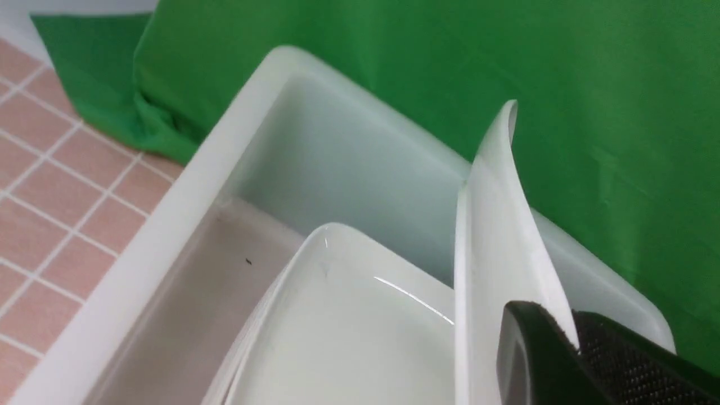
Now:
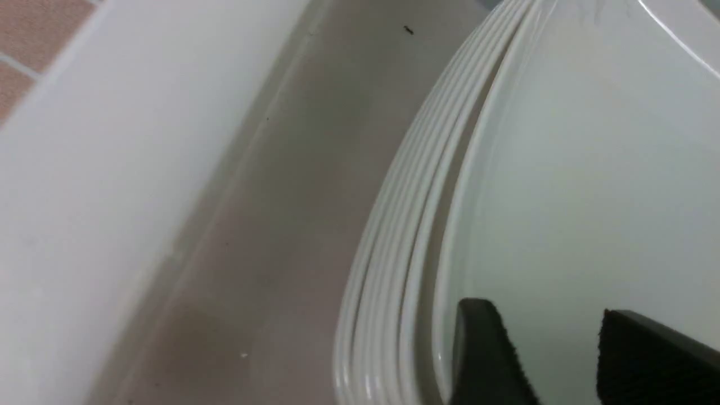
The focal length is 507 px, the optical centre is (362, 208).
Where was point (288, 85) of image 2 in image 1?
[153, 324]
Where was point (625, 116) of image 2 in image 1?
[369, 327]
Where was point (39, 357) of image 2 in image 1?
out of view
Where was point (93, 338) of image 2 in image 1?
out of view
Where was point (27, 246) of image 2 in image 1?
out of view
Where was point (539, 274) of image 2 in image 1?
out of view
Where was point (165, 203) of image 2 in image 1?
out of view
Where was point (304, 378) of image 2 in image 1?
out of view
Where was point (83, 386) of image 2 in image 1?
out of view
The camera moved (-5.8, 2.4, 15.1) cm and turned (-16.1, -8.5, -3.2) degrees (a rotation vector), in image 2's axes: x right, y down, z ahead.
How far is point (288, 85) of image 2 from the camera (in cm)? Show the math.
Same point in image 1: (153, 324)
Lens distortion: small
Corrected for the turn = (153, 324) rotated by (16.1, 8.5, 3.2) degrees = (238, 168)
Disparity in y = 168 - 85 = 83 px
Pixels from centre = 168 - 208 = -40 px
Depth = (focal length * move down - pixels from centre * move ahead) / disparity = (507 * 2.4 - (-40) * 15.1) / 83 = (1216.8 - (-604)) / 83 = 1820.8 / 83 = 21.9 cm
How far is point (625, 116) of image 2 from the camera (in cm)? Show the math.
Same point in image 1: (369, 327)
Lens distortion: small
Corrected for the turn = (369, 327) rotated by (16.1, 8.5, 3.2) degrees = (442, 185)
Disparity in x = 442 - 625 = -183 px
Pixels from centre = 442 - 362 = 80 px
Depth = (focal length * move right - pixels from centre * move ahead) / disparity = (507 * (-5.8) - 80 * 15.1) / (-183) = (-2940.6 - 1208) / (-183) = -4148.6 / (-183) = 22.7 cm
